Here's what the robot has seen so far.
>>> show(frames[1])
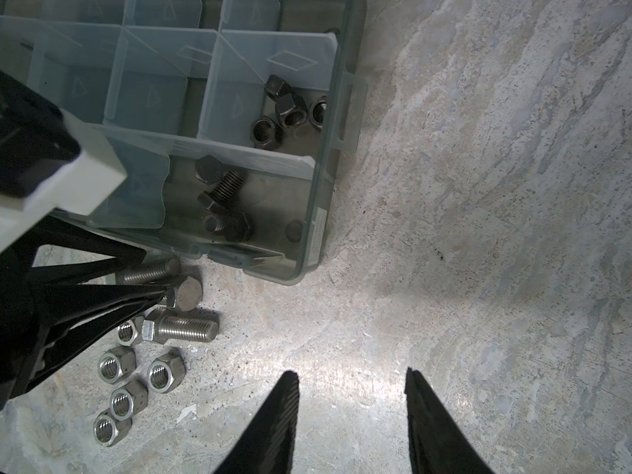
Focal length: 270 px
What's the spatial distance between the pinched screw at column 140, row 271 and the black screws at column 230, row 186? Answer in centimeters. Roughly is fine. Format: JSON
{"answer_cm": 10}
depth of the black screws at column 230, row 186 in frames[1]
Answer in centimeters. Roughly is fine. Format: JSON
{"answer_cm": 21}
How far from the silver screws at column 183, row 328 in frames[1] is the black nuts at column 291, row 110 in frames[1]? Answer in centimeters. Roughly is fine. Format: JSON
{"answer_cm": 17}
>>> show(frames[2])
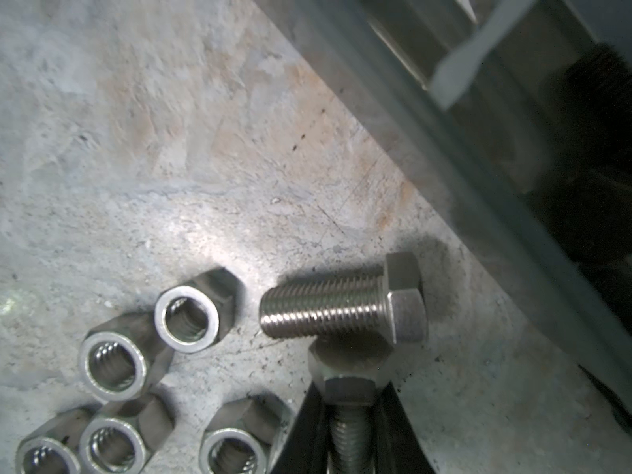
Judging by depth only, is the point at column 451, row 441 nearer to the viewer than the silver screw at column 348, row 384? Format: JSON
{"answer": false}
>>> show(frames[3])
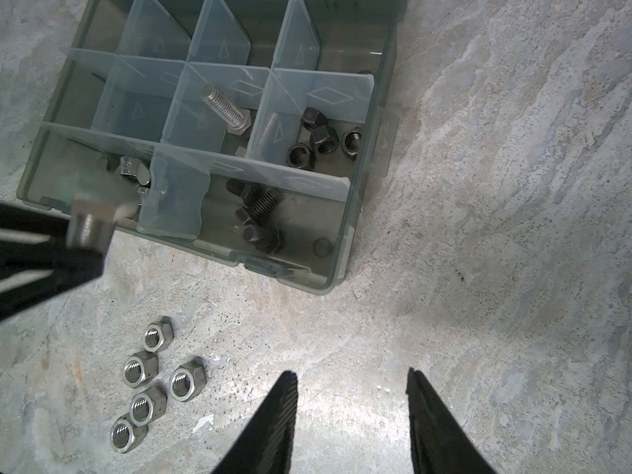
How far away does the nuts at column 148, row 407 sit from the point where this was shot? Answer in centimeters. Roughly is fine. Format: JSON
{"answer_cm": 24}
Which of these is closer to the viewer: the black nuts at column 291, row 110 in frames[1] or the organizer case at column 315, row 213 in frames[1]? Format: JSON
{"answer": "organizer case"}
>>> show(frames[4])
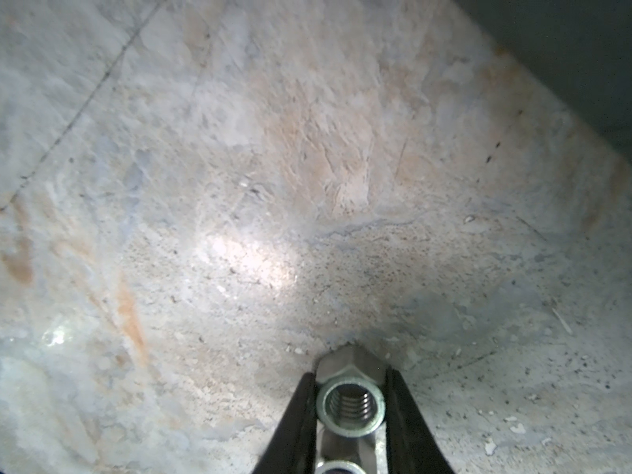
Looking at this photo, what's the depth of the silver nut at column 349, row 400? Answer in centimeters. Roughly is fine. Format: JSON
{"answer_cm": 9}
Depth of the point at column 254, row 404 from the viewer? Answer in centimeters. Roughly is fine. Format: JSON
{"answer_cm": 11}
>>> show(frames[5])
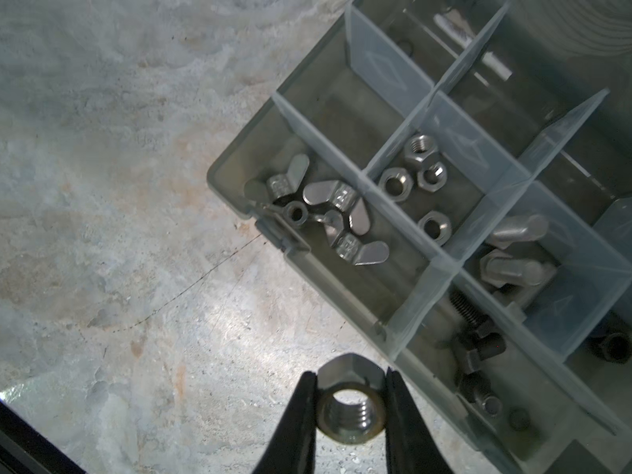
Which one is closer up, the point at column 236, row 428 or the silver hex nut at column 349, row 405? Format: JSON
{"answer": "silver hex nut at column 349, row 405"}
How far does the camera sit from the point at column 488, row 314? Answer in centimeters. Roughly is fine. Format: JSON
{"answer_cm": 17}
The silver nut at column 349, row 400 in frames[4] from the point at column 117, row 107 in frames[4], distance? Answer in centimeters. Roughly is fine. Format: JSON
{"answer_cm": 12}
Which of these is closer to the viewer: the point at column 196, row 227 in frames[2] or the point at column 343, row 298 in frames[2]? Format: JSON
{"answer": "point at column 343, row 298 in frames[2]"}
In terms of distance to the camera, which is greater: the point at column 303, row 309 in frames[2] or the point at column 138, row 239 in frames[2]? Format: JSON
{"answer": "point at column 138, row 239 in frames[2]"}
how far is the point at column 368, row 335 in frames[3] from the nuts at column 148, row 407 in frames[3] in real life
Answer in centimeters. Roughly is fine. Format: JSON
{"answer_cm": 20}
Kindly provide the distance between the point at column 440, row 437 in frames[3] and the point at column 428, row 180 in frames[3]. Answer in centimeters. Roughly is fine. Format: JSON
{"answer_cm": 17}
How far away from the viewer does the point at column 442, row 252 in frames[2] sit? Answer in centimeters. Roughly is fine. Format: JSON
{"answer_cm": 9}
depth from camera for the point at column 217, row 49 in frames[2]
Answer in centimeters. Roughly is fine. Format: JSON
{"answer_cm": 9}
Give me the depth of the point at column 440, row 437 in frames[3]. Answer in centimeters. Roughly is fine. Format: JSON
{"answer_cm": 6}
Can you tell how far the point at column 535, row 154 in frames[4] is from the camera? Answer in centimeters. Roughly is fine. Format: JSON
{"answer_cm": 7}
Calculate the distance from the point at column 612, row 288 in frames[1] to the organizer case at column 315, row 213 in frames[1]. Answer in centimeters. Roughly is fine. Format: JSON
{"answer_cm": 18}
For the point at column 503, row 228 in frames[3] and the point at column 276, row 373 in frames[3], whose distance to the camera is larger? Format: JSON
{"answer": "point at column 276, row 373 in frames[3]"}
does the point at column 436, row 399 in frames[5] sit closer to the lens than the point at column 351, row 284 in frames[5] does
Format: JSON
{"answer": true}
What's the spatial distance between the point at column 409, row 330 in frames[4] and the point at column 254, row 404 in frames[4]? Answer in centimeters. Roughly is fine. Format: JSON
{"answer_cm": 7}
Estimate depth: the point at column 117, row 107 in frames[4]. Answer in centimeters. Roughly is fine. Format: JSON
{"answer_cm": 9}
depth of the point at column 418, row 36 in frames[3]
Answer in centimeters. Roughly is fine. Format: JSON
{"answer_cm": 22}
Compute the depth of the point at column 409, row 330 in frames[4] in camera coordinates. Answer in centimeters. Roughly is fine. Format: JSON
{"answer_cm": 9}
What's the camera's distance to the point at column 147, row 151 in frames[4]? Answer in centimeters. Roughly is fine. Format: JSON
{"answer_cm": 9}
